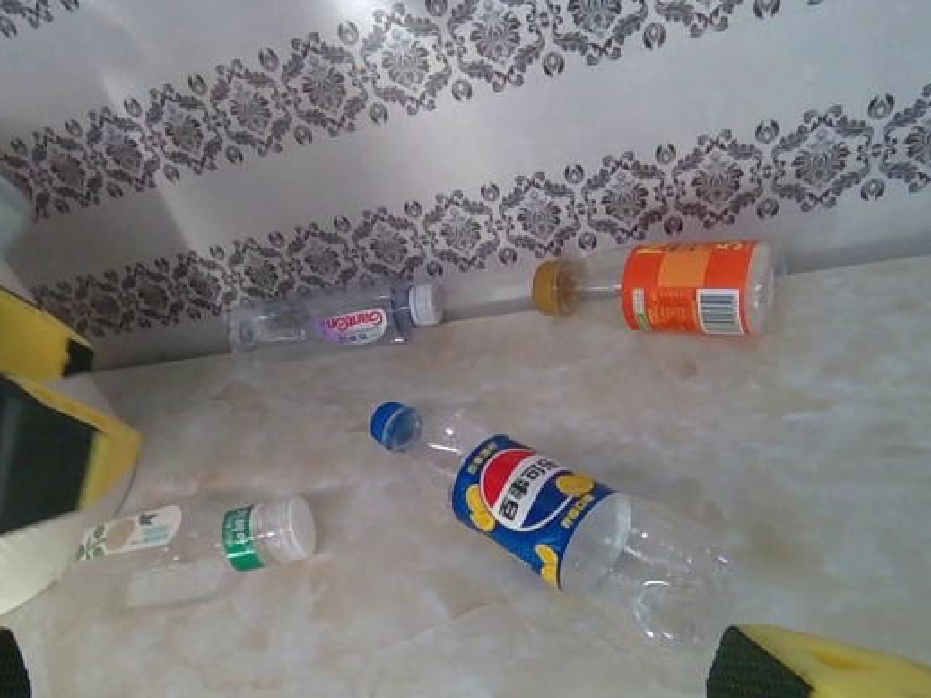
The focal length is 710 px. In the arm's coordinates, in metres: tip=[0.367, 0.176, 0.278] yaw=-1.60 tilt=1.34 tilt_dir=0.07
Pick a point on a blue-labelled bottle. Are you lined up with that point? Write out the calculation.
Blue-labelled bottle: at (537, 505)
Where the gripper would land if lowered straight down: below the picture
Error right in the picture ≈ 0.012 m
Error up in the picture ≈ 0.186 m
Picture right, in the arm's axes = (cos(yaw), sin(yaw)) = (cos(-1.60), sin(-1.60)) = (-0.029, -1.000)
Picture up, in the arm's axes = (-sin(yaw), cos(yaw)) = (1.000, -0.029)
Move = error right × picture right + error up × picture up = 0.012 × (-0.029, -1.000) + 0.186 × (1.000, -0.029) = (0.186, -0.017) m
Goal = tip + move = (0.367, 0.176) + (0.186, -0.017) = (0.553, 0.159) m
Length of the move = √(0.186² + (-0.017)²) = 0.187 m
Lined up (within 0.02 m)? 0.187 ≥ 0.02, so no
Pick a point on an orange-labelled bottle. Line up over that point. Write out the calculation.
Orange-labelled bottle: at (680, 286)
Where the gripper would land if lowered straight down: below the picture
Error right in the picture ≈ 0.128 m
Error up in the picture ≈ 0.328 m
Picture right, in the arm's axes = (cos(yaw), sin(yaw)) = (cos(-1.60), sin(-1.60)) = (-0.029, -1.000)
Picture up, in the arm's axes = (-sin(yaw), cos(yaw)) = (1.000, -0.029)
Move = error right × picture right + error up × picture up = 0.128 × (-0.029, -1.000) + 0.328 × (1.000, -0.029) = (0.324, -0.138) m
Goal = tip + move = (0.367, 0.176) + (0.324, -0.138) = (0.691, 0.038) m
Length of the move = √(0.324² + (-0.138)²) = 0.352 m
Lined up already (within 0.02 m)? 0.352 ≥ 0.02, so no
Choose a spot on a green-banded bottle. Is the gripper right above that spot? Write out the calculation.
Green-banded bottle: at (196, 540)
Where the gripper would land if lowered straight down: below the picture
Error right in the picture ≈ -0.197 m
Error up in the picture ≈ 0.229 m
Picture right, in the arm's axes = (cos(yaw), sin(yaw)) = (cos(-1.60), sin(-1.60)) = (-0.029, -1.000)
Picture up, in the arm's axes = (-sin(yaw), cos(yaw)) = (1.000, -0.029)
Move = error right × picture right + error up × picture up = -0.197 × (-0.029, -1.000) + 0.229 × (1.000, -0.029) = (0.235, 0.190) m
Goal = tip + move = (0.367, 0.176) + (0.235, 0.190) = (0.602, 0.366) m
Length of the move = √(0.235² + 0.190²) = 0.302 m
Lined up (within 0.02 m)? 0.302 ≥ 0.02, so no
